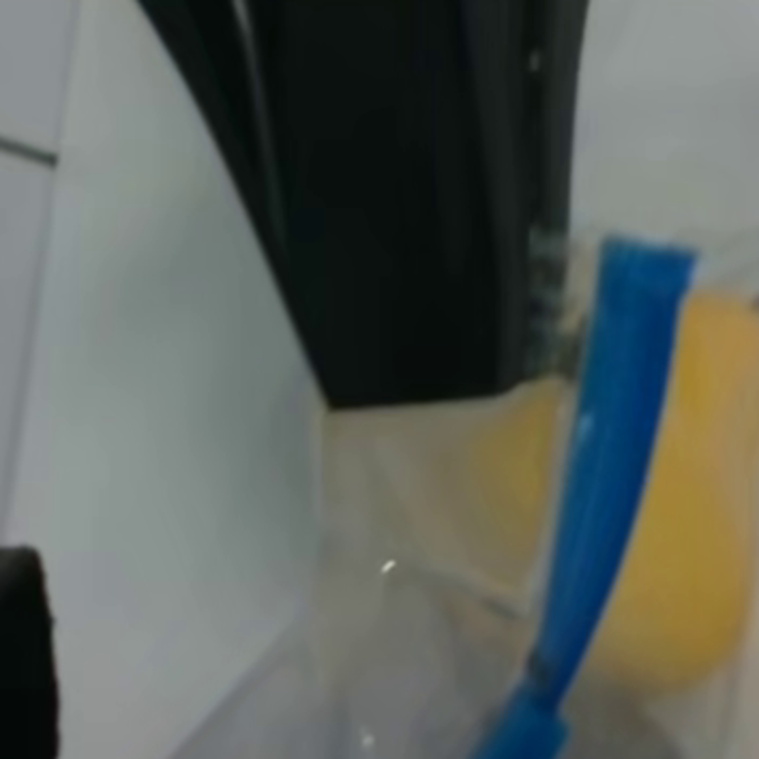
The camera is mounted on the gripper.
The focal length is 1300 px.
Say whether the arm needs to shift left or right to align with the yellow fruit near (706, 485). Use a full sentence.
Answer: The lateral correction needed for the yellow fruit near (706, 485) is to the right.
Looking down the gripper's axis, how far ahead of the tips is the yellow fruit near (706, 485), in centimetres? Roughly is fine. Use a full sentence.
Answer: In the gripper's forward direction, the gap from the tips to the yellow fruit near (706, 485) measures 13 cm.
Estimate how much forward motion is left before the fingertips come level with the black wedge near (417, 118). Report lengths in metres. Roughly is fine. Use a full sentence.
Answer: The remaining forward travel before the fingers are even with the black wedge near (417, 118) is 0.02 m.
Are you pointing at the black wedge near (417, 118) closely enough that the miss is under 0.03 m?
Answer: No.
